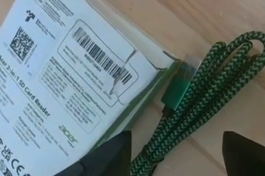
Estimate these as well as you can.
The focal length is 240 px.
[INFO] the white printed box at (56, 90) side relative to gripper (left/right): left
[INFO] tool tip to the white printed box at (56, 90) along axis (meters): 0.02
